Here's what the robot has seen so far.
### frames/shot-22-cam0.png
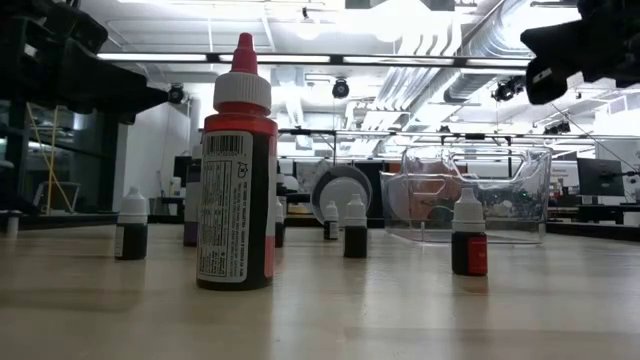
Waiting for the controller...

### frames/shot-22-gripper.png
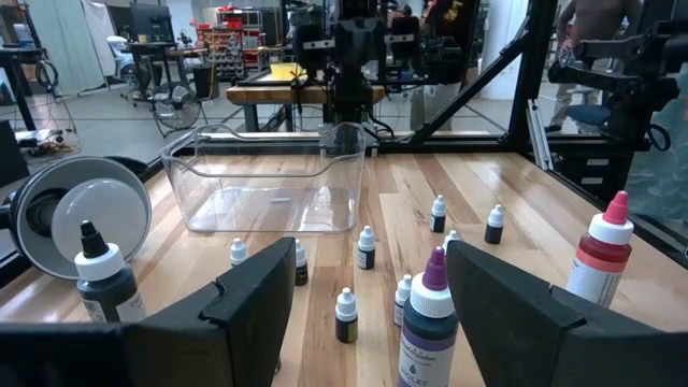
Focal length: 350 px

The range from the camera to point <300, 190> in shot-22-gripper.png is 422 mm.
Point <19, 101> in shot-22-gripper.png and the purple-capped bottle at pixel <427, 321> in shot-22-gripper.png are 4623 mm apart.
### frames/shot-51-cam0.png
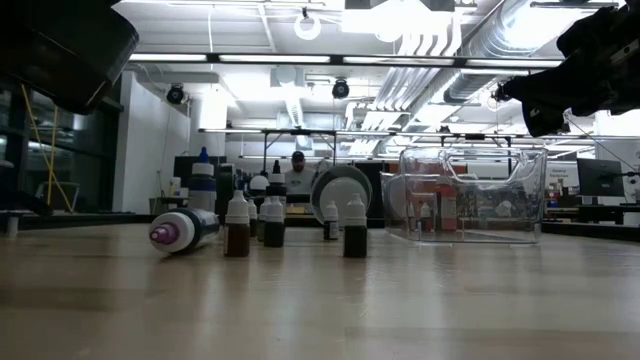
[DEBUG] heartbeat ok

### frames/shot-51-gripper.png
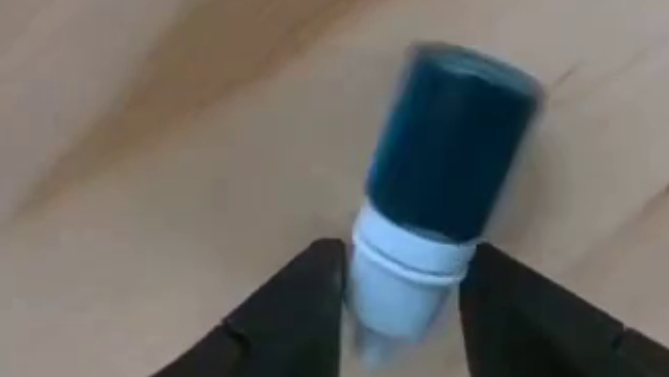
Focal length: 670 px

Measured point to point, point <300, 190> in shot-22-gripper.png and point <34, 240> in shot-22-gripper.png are 274 mm apart.
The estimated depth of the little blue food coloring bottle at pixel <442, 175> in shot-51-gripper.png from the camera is 81 mm.
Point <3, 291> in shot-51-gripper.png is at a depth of 83 mm.
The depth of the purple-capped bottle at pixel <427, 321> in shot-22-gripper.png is 182 mm.
